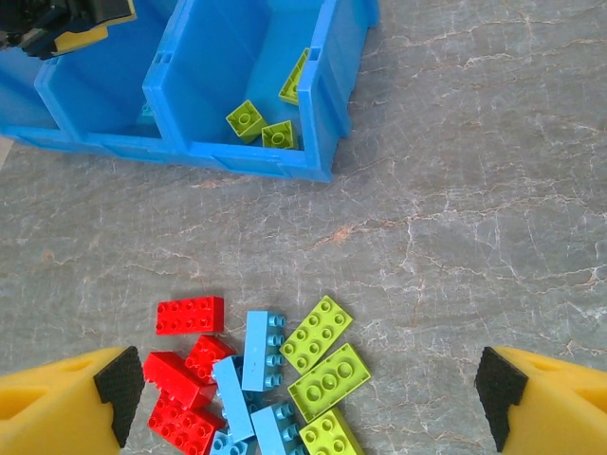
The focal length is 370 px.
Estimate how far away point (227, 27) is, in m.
0.386
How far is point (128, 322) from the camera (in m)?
0.393
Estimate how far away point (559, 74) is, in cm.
32.4
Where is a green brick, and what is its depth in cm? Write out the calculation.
Position in the image: (245, 120)
Edge pixels: (236, 108), (257, 136)
Size in the image = sqrt((257 - 236)^2 + (136 - 108)^2) = 35 px
Actual size ≈ 3.9 cm
Depth = focal length * actual size / size in the image = 370 * 3.9 / 35 = 41.2 cm
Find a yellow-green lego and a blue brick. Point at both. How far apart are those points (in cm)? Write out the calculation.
Yellow-green lego: pixel (327, 321), depth ≈ 31.5 cm
Blue brick: pixel (264, 360), depth ≈ 30.1 cm
Gap across the image ≈ 5.9 cm
Depth gap = 31.5 - 30.1 = 1.4 cm
Distance = sqrt(gap across the image^2 + depth gap^2) = sqrt(5.9^2 + 1.4^2) = 6.1 cm
